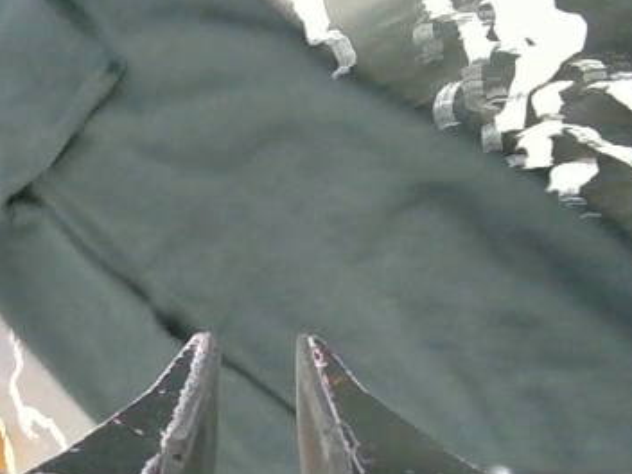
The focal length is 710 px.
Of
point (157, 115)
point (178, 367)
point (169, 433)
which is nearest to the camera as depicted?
point (169, 433)

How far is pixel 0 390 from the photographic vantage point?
17.72 inches

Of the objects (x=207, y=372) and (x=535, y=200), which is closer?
(x=207, y=372)

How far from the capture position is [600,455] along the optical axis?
0.992 ft

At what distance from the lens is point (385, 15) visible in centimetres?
32.7

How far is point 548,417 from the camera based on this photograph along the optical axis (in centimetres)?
31.0

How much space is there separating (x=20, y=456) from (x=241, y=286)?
21.3cm

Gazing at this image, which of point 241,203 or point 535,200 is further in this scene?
point 241,203

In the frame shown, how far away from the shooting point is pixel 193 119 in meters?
0.372

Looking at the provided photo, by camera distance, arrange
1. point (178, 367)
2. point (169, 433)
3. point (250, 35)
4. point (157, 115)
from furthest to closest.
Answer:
1. point (157, 115)
2. point (250, 35)
3. point (178, 367)
4. point (169, 433)

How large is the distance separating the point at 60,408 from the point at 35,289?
0.077m

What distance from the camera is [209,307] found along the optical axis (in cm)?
37.7

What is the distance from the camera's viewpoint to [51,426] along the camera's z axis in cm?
43.3

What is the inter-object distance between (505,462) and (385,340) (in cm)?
7.6

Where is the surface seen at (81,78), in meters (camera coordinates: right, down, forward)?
(-0.136, -0.092, 0.401)

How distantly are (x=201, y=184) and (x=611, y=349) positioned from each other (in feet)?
0.694

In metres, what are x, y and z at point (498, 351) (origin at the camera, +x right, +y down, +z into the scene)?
(0.080, 0.051, 0.317)

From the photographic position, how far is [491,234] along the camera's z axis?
31.4 centimetres

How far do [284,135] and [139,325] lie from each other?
141 millimetres

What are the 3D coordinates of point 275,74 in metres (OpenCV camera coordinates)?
(-0.020, -0.080, 0.351)

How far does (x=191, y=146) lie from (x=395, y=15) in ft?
0.411

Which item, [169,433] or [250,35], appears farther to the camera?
[250,35]

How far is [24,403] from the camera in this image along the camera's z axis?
0.442 m
